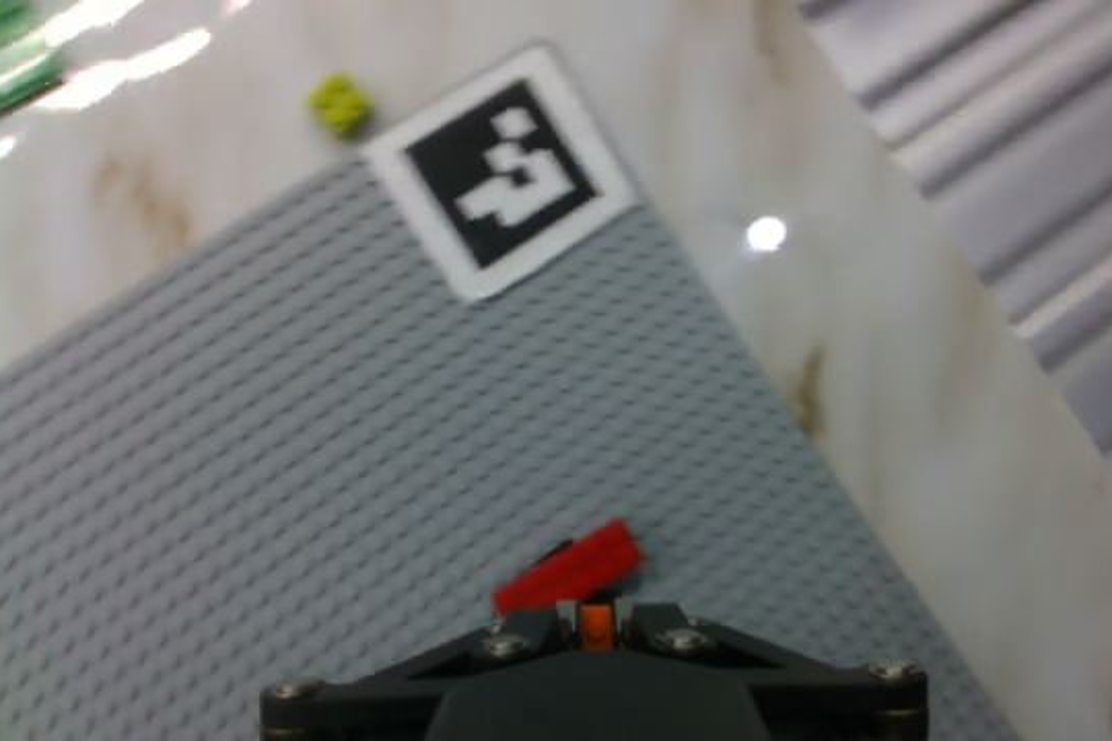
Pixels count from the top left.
[request] Looking through the camera, which side of the baseplate does the red Lego brick at <602, 556> sit on, right or left?
[reply] right
[request] If you stood in front of the camera looking at it, would the baseplate be on your left?
[reply] no
